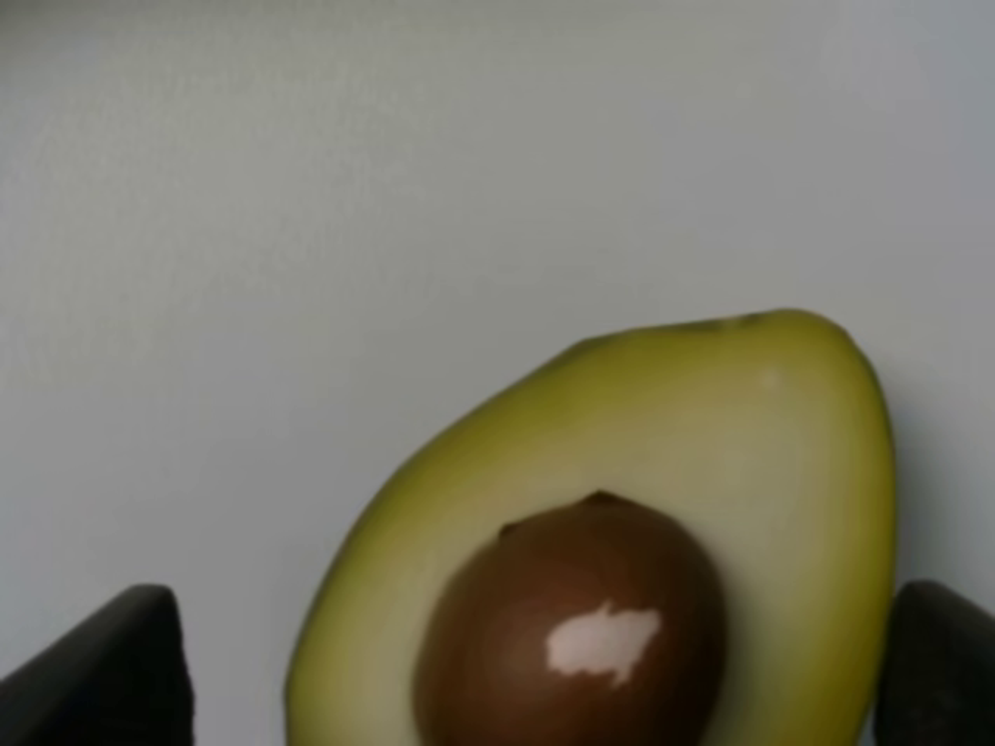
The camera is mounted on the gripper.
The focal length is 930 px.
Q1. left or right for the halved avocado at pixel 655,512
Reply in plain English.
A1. The answer is right.

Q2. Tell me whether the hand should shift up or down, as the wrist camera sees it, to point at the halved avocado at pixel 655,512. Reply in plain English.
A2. Needs to go up.

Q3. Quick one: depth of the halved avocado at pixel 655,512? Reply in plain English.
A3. The halved avocado at pixel 655,512 sits about 0.114 m away.

